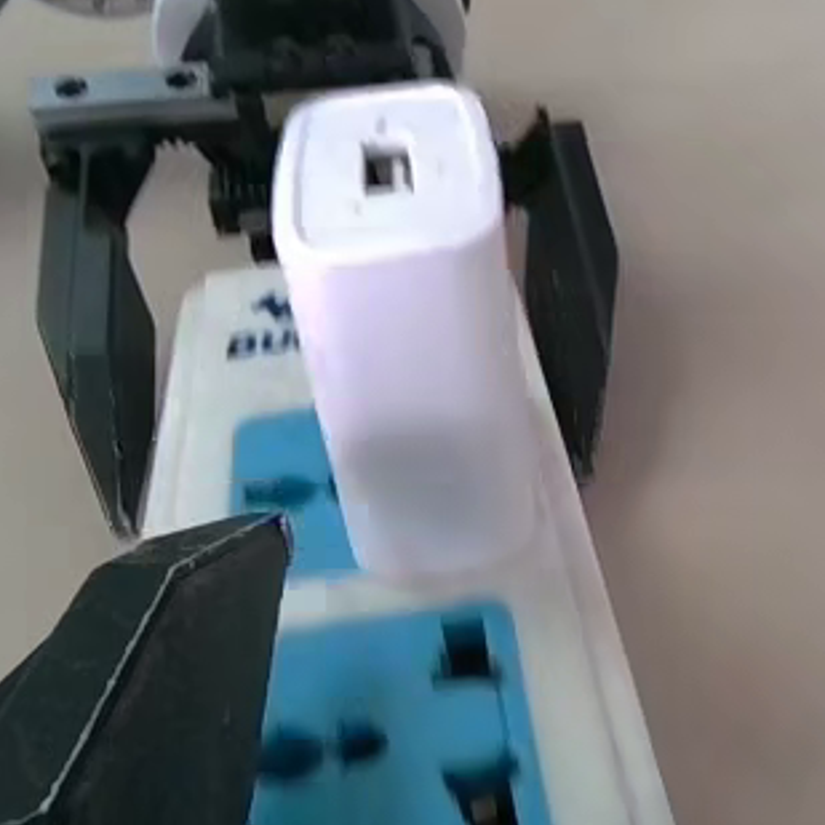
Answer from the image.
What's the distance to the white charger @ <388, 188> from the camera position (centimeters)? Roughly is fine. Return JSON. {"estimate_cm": 12}
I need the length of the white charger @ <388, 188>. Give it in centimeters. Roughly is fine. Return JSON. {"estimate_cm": 6}
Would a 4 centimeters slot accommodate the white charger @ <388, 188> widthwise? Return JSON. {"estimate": true}
